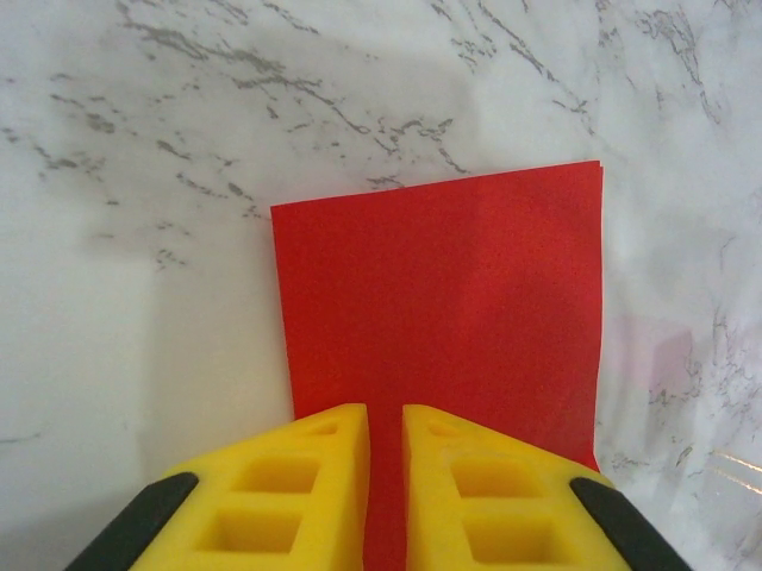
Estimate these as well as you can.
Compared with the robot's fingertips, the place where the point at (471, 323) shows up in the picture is higher.
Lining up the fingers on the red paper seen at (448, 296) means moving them 0.5 inches to the right and 0.8 inches up.
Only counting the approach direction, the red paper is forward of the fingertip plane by 0.7 inches.
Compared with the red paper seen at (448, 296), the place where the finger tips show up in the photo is lower.
